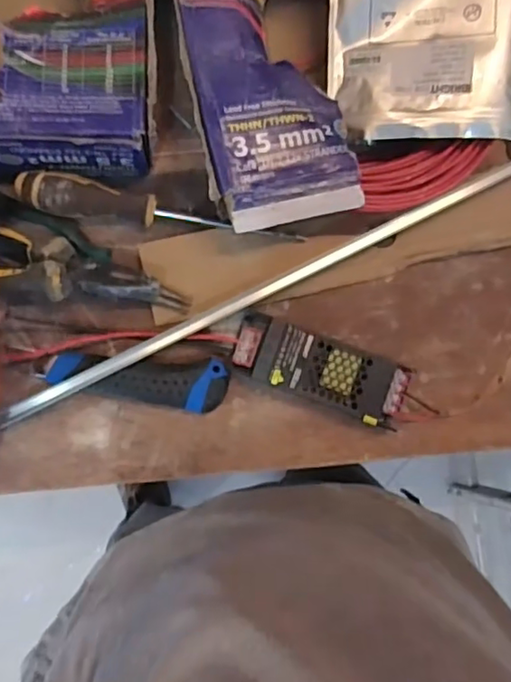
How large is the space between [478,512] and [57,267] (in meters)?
1.186

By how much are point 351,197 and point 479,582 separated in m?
0.317

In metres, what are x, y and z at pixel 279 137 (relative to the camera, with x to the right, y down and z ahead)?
(0.017, -0.150, 0.429)

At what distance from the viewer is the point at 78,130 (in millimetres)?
408

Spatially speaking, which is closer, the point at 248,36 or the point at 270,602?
the point at 270,602

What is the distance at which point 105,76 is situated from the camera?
412 millimetres

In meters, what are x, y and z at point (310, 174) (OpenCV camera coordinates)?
(0.041, -0.123, 0.433)

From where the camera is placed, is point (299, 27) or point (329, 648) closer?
point (329, 648)

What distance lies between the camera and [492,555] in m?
1.348

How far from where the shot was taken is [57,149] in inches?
16.86

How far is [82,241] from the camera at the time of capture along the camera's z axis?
46.1cm

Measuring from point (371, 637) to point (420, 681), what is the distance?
35 mm

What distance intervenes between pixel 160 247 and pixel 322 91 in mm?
180

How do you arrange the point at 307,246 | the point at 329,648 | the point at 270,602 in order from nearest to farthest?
the point at 329,648 < the point at 270,602 < the point at 307,246

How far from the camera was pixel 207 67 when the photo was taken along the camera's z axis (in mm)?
419

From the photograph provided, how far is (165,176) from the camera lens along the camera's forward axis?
1.574ft

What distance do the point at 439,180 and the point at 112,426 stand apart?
0.320m

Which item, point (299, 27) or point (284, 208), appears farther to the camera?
point (299, 27)

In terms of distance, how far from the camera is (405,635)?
318mm

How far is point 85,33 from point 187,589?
394mm

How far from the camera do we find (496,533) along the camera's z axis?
132.7cm

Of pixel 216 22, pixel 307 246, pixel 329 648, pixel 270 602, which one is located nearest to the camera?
pixel 329 648

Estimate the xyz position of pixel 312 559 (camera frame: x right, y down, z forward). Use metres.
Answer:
(0.037, 0.141, 0.405)
